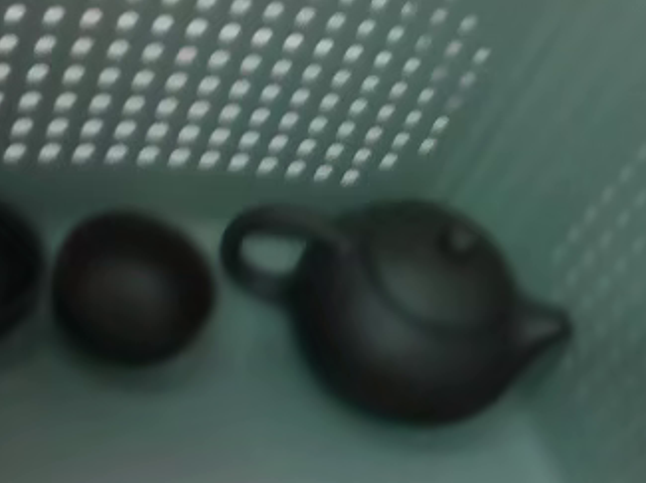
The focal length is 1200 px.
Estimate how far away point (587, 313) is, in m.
0.399
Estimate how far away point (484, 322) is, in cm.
38.1
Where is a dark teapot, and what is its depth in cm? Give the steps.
Position in the image: (394, 315)
Edges: (314, 214), (496, 401)
Size in the image = √((496 − 314)² + (401 − 214)²) = 261 px
Real size ≈ 8.5 cm
Distance = focal length × real size / size in the image = 1200 × 8.5 / 261 = 39.1 cm
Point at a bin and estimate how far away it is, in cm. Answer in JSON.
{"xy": [195, 36], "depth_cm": 34.7}
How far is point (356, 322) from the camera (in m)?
0.376
